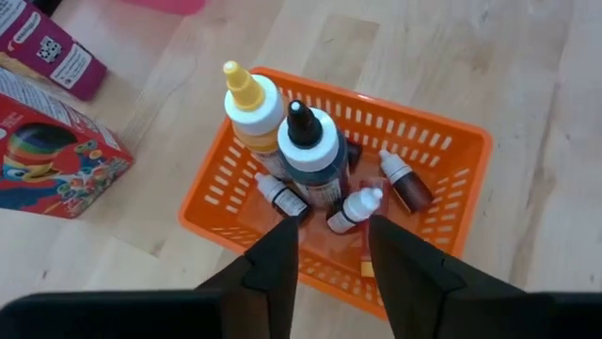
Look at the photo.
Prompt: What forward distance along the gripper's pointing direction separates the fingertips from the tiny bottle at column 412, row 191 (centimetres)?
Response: About 8.7 centimeters along the axis.

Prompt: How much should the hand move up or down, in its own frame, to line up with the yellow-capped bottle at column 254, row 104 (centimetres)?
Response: You'd move 3.6 centimeters up.

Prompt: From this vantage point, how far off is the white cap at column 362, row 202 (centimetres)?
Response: Estimated at 18.1 centimeters.

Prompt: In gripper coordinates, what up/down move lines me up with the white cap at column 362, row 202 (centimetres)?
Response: Shift 2.4 centimeters down.

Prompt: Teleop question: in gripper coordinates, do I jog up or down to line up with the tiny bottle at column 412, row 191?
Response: You'd move down.

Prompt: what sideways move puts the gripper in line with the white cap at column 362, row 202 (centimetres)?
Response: From here, 2.5 centimeters to the right.

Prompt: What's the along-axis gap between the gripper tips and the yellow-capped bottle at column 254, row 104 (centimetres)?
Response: 4.7 centimeters more.

